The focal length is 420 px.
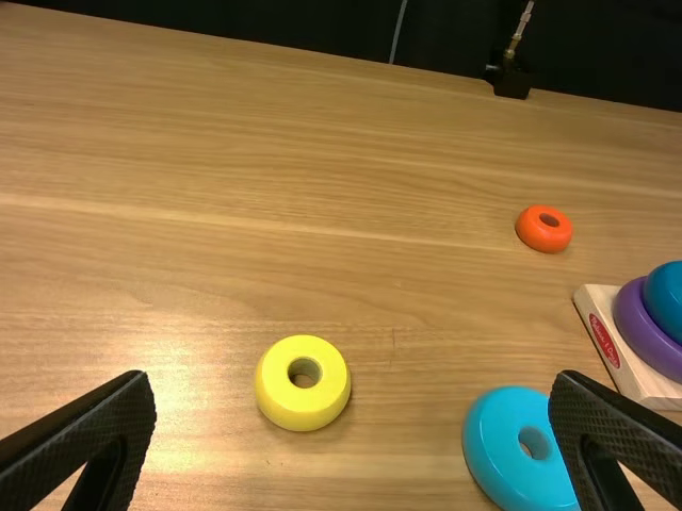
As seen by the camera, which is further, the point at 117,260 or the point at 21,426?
the point at 117,260

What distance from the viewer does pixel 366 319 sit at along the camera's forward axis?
259 millimetres

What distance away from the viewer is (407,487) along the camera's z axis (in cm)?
19.4

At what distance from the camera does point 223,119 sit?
1.298 feet

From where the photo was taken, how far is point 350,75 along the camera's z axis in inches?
20.49

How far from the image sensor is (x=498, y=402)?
0.212m

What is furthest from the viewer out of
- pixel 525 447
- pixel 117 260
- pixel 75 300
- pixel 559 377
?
pixel 117 260

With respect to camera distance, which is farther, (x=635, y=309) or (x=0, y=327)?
(x=635, y=309)

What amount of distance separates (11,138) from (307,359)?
303mm

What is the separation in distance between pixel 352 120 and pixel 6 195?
30.0cm

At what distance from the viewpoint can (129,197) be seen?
30.0 cm

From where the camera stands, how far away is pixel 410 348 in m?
0.249

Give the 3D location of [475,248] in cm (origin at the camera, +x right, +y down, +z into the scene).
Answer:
(10.2, -0.4, 32.4)

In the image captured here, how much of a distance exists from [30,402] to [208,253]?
12.2cm

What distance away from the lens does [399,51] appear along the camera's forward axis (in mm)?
586

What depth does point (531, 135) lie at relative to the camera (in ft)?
1.591

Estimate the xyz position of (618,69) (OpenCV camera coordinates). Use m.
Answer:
(0.455, -0.306, 0.686)

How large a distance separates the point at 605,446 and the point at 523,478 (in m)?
0.146

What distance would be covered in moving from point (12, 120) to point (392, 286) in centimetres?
33.7

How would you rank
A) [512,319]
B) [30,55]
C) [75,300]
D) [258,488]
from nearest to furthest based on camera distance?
[258,488]
[75,300]
[512,319]
[30,55]

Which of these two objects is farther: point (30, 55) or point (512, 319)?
point (30, 55)

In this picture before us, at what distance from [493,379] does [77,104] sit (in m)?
0.410

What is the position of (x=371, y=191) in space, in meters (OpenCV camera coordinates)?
(0.023, -0.053, 0.355)
